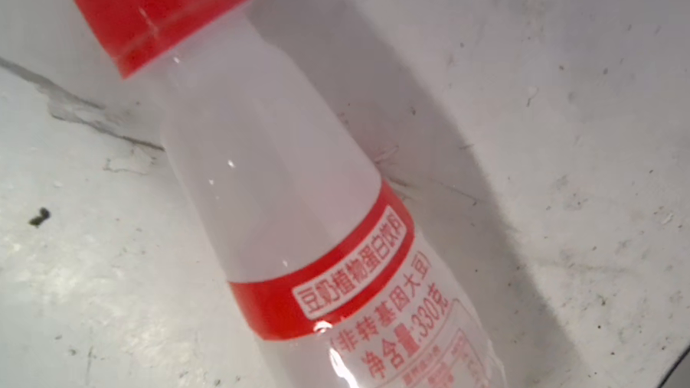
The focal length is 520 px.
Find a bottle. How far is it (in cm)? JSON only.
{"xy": [377, 348], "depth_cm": 10.9}
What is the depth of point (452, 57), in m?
0.139
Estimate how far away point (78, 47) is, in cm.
11.4
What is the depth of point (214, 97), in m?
0.097
